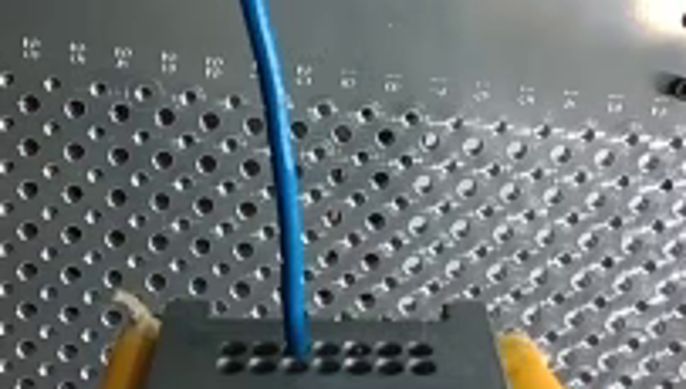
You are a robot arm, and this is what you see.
> the spot at pixel 363,177 further than 80 cm from cam
no
> Work out how far the spot at pixel 363,59 is from the camera's viewpoint.
44.8 cm, roughly.
> How far into the scene is the spot at pixel 566,15, counting from the camera?
Approximately 44.5 cm.
> How far is the spot at pixel 528,224 from where the picture was taken?
Depth: 47.3 cm.
> If I'm looking through this camera, how far away is the spot at pixel 532,72?
Approximately 45.2 cm.
> Looking at this photo, what's the depth of the spot at pixel 593,306?
I'd say 48.7 cm.
> how far apart the spot at pixel 363,59 and the spot at pixel 28,42
That's roughly 14.6 cm.
